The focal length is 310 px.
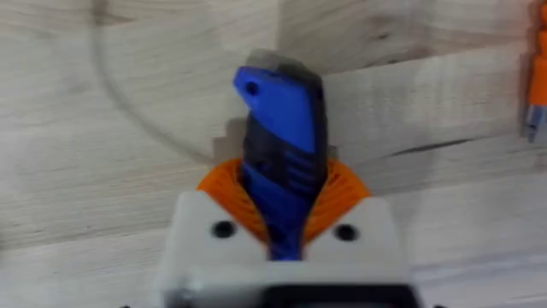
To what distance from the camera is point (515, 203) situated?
225 mm

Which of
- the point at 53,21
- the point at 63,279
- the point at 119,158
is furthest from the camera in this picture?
the point at 63,279

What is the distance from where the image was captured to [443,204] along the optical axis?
0.225 m

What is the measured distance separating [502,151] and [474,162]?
1.8 cm

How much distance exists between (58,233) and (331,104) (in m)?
0.217

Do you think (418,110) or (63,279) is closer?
(418,110)

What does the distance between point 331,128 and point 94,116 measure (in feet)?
0.470

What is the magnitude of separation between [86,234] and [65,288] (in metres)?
0.068

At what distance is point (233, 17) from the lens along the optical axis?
163 mm

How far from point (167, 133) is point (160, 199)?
53 mm

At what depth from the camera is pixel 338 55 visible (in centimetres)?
17.3

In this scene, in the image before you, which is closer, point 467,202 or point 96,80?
point 96,80

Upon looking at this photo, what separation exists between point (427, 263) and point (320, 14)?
0.210 metres

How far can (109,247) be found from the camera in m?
0.237

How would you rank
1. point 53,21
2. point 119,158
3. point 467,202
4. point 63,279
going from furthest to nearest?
point 63,279 > point 467,202 > point 119,158 > point 53,21

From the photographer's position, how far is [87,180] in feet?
0.683

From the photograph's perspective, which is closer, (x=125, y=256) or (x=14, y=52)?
(x=14, y=52)

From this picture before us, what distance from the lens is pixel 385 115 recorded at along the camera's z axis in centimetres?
19.1

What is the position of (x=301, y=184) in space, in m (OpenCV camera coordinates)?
(0.013, 0.019, 0.169)

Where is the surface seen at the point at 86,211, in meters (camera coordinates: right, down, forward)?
(-0.135, 0.044, 0.221)

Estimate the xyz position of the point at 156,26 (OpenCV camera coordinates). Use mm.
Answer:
(-63, -65, 164)

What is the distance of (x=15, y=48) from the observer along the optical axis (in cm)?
16.8

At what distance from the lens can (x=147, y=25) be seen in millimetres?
164
